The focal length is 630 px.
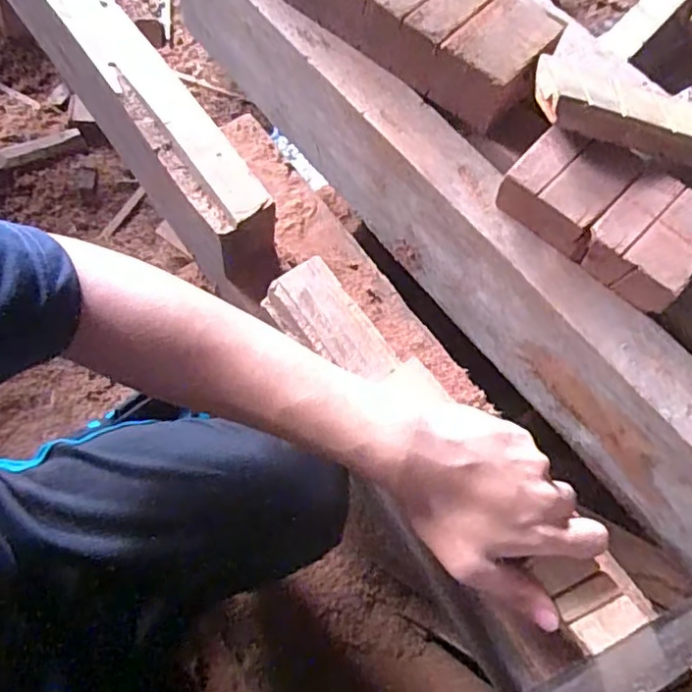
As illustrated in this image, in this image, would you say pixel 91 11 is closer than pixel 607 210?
No

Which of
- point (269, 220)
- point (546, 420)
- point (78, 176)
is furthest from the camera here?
point (78, 176)

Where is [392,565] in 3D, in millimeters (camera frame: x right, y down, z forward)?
(50, 248, 746)

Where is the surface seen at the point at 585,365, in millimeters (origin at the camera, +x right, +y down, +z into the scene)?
(171, 13, 468)

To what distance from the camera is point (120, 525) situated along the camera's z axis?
0.426 metres

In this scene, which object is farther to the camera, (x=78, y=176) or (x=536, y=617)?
(x=78, y=176)

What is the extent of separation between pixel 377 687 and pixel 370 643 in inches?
1.70

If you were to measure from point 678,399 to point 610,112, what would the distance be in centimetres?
20.2

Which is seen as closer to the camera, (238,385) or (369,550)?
(238,385)

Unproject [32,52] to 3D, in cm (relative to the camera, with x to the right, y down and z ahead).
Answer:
(-57.0, -53.3, 106.0)

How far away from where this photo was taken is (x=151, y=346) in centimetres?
33.6

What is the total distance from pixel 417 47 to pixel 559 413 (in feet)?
1.056

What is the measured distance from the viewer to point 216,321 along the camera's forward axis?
1.121 feet

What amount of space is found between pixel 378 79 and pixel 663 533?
0.434 m

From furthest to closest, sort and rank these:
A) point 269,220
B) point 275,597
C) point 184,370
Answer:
point 275,597 → point 269,220 → point 184,370

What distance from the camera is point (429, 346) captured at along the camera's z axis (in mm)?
543

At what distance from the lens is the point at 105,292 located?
328 millimetres

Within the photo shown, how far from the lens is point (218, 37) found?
625 mm

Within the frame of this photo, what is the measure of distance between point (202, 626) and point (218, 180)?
1.669 feet

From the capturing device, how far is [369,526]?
0.755 metres

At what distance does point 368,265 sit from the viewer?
561mm

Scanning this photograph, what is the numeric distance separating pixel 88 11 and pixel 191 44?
0.590 metres

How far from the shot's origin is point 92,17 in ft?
1.683
